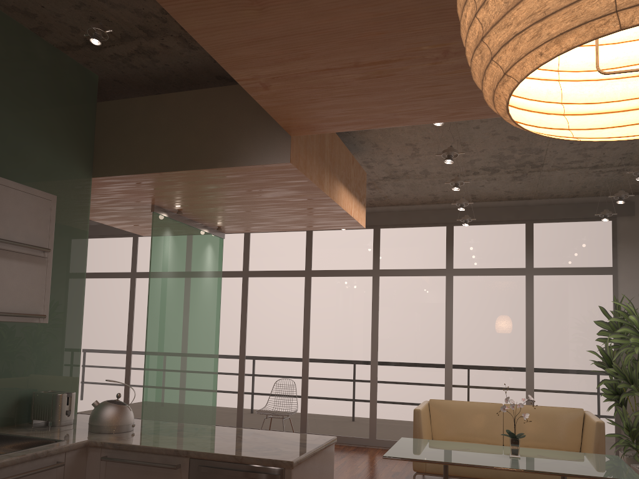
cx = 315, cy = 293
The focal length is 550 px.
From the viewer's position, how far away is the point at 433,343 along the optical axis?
7502 mm

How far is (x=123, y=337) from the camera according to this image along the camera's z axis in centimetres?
907

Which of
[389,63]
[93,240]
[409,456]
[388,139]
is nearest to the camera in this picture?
[389,63]

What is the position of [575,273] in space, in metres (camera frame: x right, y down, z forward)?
(3.31, -0.25, 7.02)

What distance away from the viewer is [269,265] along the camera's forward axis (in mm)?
8367

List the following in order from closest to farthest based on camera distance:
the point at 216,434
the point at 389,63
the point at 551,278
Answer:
the point at 389,63 → the point at 216,434 → the point at 551,278

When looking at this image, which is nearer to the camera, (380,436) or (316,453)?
(316,453)

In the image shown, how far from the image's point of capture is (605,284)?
22.7 feet

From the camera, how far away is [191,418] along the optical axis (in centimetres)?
545

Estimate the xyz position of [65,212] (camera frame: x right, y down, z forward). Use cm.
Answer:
(-173, -56, 380)

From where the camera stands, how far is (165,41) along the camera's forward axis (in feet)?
11.8

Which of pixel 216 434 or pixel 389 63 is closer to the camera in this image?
pixel 389 63

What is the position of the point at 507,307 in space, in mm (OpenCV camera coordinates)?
(2520, 195, 7248)

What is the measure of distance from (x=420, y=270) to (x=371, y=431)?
7.65 ft

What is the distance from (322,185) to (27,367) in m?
2.39

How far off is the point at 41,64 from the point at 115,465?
261 centimetres

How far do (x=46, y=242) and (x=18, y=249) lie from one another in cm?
20

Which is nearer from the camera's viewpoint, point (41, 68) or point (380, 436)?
point (41, 68)

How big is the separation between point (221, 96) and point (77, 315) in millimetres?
1844

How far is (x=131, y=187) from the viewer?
14.1 ft

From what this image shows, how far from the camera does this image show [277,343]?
8211 millimetres

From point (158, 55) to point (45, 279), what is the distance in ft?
5.75

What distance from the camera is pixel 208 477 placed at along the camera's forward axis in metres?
2.77
